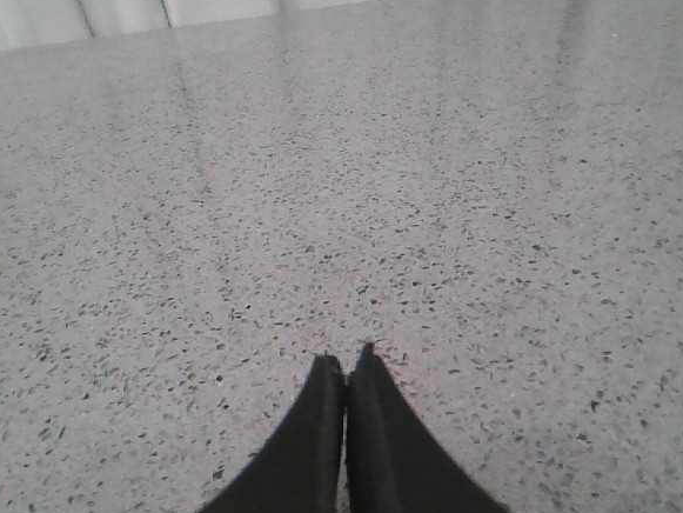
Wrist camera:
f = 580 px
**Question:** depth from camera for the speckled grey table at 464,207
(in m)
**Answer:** Roughly 0.244 meters.

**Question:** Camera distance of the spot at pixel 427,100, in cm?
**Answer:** 34.0 centimeters, roughly.

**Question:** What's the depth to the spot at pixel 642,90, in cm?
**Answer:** About 32.0 centimeters from the camera.

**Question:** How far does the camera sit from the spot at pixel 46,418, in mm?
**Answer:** Somewhere near 178 millimeters.

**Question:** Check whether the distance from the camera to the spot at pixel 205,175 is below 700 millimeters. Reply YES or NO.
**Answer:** YES.

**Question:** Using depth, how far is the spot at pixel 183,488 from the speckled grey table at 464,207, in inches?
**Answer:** The distance is about 6.0 inches.

